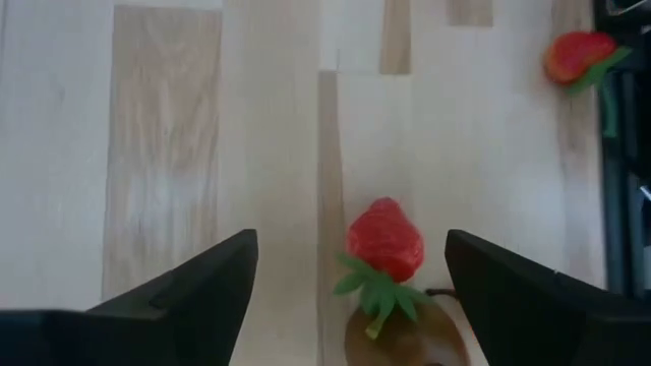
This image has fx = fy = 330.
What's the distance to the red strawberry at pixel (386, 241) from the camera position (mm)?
Maybe 123 millimetres.

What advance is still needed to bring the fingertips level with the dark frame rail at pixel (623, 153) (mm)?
Roughly 64 millimetres.

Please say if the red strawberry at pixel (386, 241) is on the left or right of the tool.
Right!

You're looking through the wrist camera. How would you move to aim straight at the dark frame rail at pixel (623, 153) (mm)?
Jog 139 millimetres right and 15 millimetres up.

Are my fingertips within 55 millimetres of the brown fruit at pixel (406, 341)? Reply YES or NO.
YES

